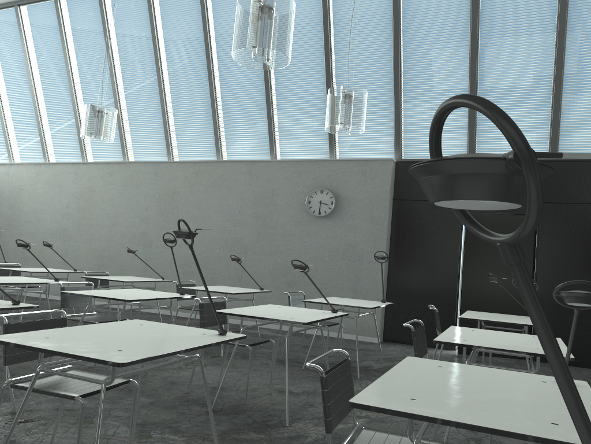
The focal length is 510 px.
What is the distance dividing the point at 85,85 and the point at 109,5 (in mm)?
1477

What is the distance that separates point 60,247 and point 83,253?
59cm

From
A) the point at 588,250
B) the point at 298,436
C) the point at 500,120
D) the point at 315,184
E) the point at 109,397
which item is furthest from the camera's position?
the point at 315,184

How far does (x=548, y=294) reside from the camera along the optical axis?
636 cm

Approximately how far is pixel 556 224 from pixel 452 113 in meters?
1.93

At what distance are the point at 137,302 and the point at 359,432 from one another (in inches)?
123

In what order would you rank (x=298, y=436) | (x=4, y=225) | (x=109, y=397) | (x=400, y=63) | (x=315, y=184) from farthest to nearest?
1. (x=4, y=225)
2. (x=315, y=184)
3. (x=400, y=63)
4. (x=109, y=397)
5. (x=298, y=436)

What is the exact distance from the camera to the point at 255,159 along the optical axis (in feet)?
26.1

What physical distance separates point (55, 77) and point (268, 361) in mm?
7234

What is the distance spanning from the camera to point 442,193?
1.40ft

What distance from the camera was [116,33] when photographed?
28.7 feet

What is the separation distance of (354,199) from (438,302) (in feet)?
5.94

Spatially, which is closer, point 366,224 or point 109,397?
point 109,397

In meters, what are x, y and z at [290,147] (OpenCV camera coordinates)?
(-0.08, -1.15, 7.91)

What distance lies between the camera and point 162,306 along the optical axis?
14.7ft

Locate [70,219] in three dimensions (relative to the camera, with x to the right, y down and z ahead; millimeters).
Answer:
(-4100, -47, 9334)

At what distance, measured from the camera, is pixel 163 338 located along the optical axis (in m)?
2.28

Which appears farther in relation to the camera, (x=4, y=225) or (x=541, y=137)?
(x=4, y=225)

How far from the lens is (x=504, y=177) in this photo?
40 cm

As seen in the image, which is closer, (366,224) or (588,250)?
(588,250)

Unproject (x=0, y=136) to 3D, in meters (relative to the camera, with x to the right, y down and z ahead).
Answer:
(-5.99, -1.73, 10.39)

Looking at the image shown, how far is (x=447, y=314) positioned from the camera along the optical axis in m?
6.81

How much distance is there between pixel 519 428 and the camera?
1.34 meters
